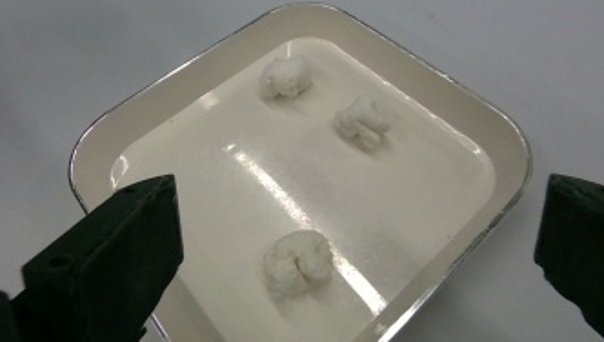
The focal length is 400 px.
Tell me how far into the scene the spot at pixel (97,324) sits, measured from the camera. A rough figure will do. 0.06 metres.
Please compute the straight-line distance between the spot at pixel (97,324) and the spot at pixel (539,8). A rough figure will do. 0.25 metres.
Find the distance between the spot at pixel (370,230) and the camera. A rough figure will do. 0.16 metres.
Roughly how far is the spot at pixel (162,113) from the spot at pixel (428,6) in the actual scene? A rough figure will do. 0.16 metres.
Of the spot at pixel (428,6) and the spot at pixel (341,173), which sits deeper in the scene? The spot at pixel (428,6).
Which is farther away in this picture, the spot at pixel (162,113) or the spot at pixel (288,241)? The spot at pixel (162,113).
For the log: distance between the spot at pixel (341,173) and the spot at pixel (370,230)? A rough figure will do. 0.03 metres.
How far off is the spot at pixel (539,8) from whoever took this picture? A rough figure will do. 0.21 metres.
